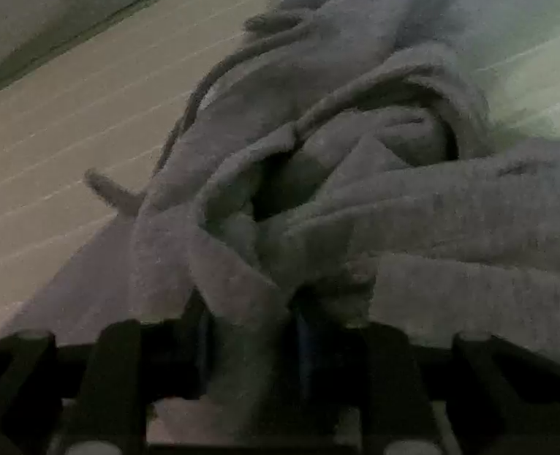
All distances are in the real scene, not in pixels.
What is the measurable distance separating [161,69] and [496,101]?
260 millimetres

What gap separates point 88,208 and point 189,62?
5.62 inches

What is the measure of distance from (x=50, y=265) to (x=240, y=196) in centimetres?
19.9

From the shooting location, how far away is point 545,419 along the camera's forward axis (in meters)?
0.06

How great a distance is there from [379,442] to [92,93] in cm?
43.0

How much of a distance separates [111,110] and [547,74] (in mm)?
310

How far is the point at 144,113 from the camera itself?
37.1 centimetres

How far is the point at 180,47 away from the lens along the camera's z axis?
1.356ft

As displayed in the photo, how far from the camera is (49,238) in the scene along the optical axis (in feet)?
1.07

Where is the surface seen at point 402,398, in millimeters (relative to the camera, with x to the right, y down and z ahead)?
(17, 24, 72)

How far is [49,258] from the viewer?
31.6cm

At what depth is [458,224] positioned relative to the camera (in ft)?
0.52

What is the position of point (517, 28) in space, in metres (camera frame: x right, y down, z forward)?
(0.137, -0.110, 0.275)

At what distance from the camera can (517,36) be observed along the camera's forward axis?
27.0cm

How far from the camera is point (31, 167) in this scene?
39.7cm

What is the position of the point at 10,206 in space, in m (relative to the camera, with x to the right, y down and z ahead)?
(-0.201, -0.012, 0.372)

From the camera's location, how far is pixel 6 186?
396mm

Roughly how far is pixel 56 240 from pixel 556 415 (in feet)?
1.02

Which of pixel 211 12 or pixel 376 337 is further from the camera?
pixel 211 12

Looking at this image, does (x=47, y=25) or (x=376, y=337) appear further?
(x=47, y=25)
